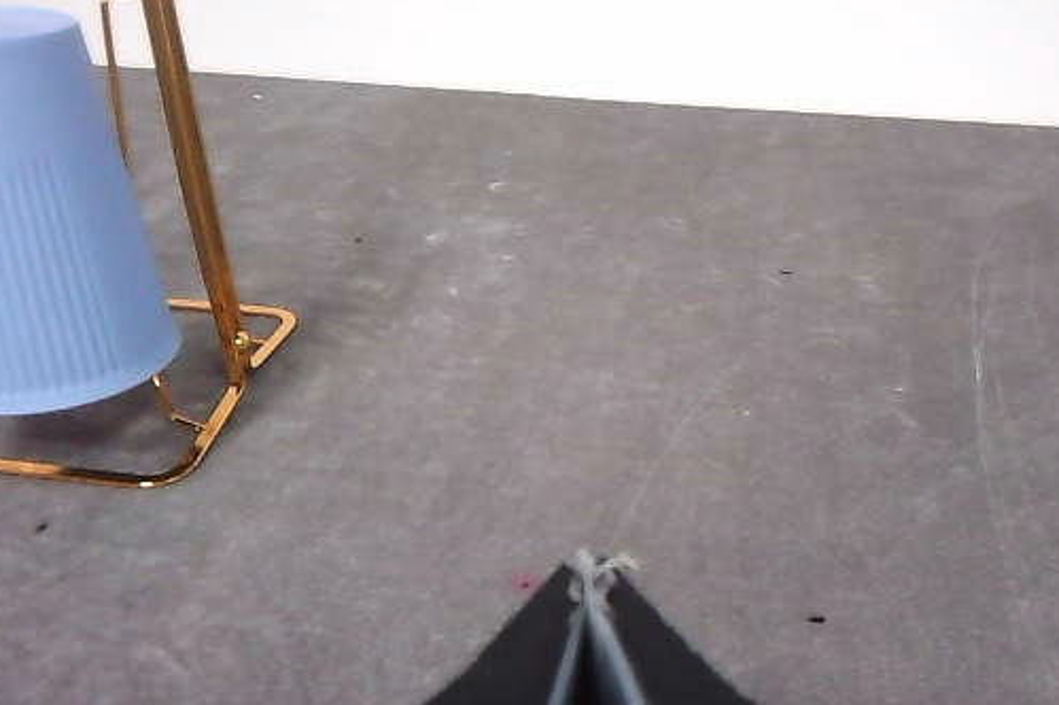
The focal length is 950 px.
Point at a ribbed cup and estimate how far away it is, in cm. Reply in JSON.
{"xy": [35, 291], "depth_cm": 28.0}
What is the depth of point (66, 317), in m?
0.288
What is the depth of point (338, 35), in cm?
72.3
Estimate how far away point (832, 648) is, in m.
0.280
